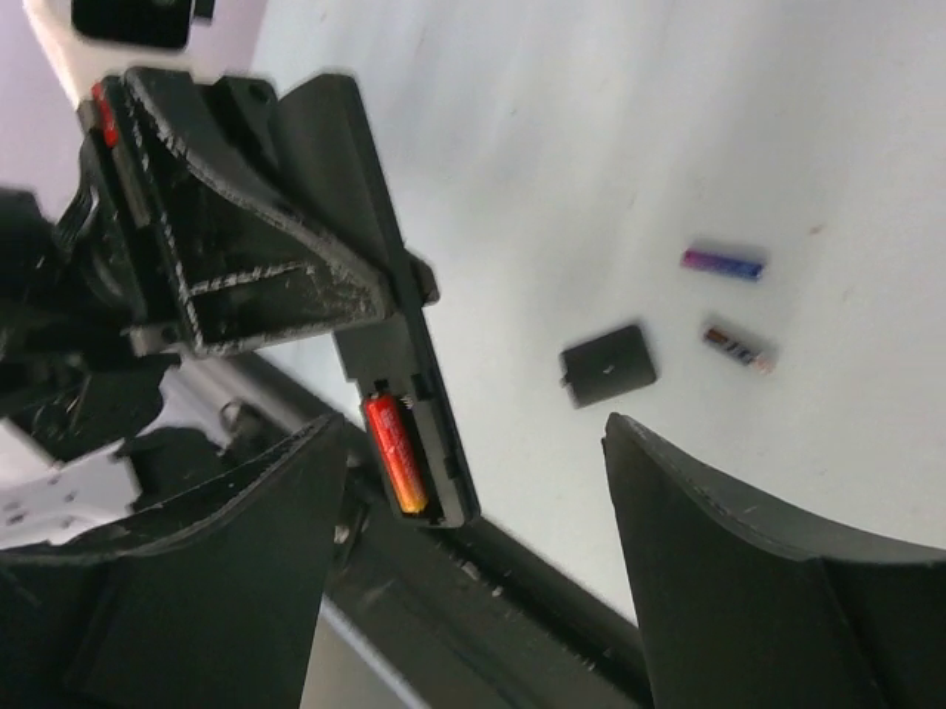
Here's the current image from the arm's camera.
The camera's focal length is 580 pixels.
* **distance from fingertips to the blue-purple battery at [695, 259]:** 22.6 cm
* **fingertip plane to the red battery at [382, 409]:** 2.5 cm
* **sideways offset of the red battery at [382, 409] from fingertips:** 3.1 cm to the left
